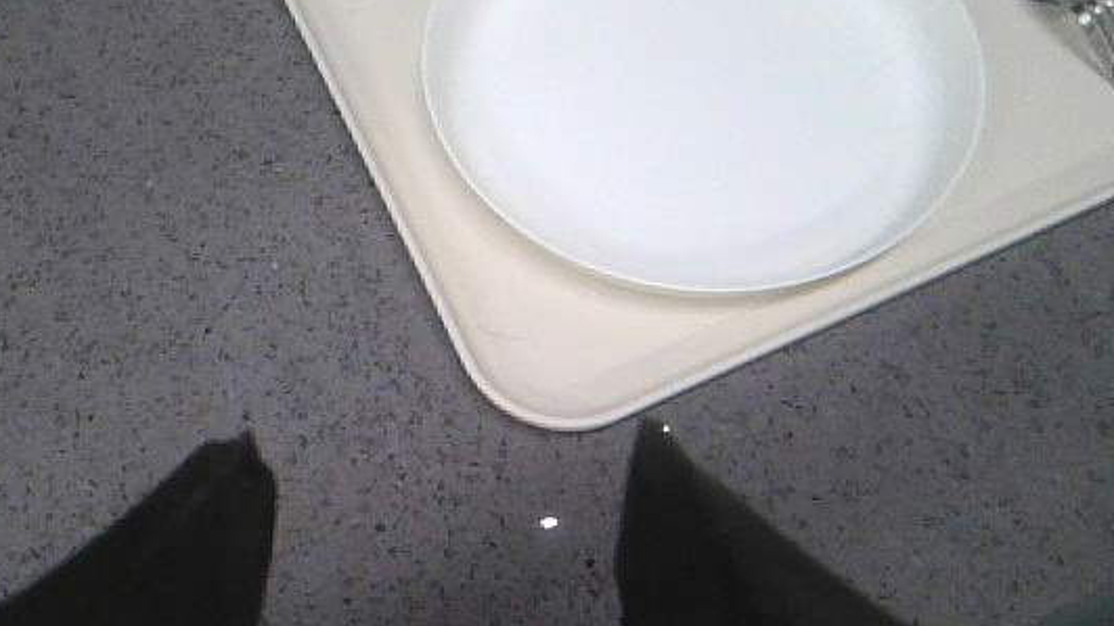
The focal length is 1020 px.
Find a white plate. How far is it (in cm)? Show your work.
Location: (702, 76)
Edges: (424, 76), (983, 76)
Apparent span = 983 - 424 = 559 px
Real span ~ 18.5 cm
Depth = focal length * real span / apparent span = 1020 * 18.5 / 559 = 33.8 cm
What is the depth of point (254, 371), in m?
0.320
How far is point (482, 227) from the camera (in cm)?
33.9
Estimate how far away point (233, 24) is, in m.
0.390
